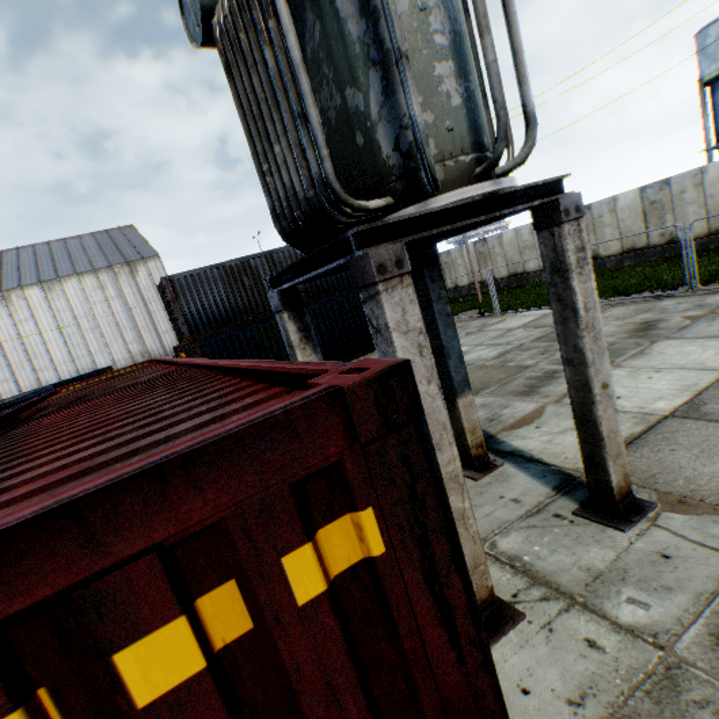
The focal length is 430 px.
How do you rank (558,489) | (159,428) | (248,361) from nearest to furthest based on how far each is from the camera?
1. (159,428)
2. (248,361)
3. (558,489)

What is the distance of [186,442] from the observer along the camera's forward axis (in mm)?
1137

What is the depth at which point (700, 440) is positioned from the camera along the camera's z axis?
19.2ft

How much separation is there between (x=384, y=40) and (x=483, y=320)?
17395 millimetres

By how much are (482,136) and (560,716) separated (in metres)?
4.51

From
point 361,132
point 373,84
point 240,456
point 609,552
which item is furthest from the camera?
point 609,552

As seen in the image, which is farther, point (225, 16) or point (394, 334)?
point (225, 16)

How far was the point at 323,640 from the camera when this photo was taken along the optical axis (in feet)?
4.03

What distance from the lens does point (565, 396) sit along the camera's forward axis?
8.65m

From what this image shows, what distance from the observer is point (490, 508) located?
5680 mm

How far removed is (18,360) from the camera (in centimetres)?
3500

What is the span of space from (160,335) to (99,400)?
3858 centimetres

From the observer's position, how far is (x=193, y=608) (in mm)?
1069

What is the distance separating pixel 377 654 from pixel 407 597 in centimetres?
21

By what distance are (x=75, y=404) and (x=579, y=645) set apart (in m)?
5.87

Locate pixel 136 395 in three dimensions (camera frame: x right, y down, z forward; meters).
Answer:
(-2.18, 0.36, 4.14)

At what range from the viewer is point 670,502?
4.83 metres

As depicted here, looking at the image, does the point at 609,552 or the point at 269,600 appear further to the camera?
the point at 609,552

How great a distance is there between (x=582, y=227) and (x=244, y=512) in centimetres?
441

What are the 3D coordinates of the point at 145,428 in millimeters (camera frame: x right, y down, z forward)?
(-1106, 359, 2186)

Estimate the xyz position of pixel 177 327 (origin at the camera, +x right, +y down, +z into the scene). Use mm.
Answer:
(-8587, -1442, 20193)

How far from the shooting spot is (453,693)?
1.45m

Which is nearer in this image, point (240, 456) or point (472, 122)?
point (240, 456)
